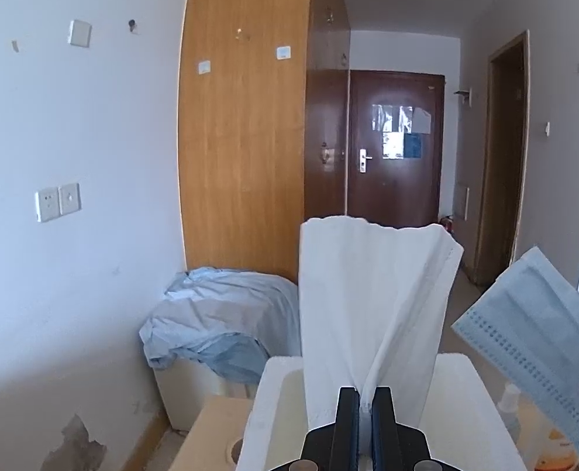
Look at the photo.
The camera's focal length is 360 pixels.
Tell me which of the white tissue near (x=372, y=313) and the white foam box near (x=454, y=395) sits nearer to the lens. The white tissue is closer.
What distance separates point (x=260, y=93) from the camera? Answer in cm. Point (x=260, y=93) sits about 147.1cm away.
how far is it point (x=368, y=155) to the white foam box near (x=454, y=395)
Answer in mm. About 3809mm.
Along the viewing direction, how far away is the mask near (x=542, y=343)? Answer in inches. That's 4.3in.
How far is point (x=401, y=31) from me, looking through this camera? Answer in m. Its depth is about 3.456m.
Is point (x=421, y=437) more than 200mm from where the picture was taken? No.
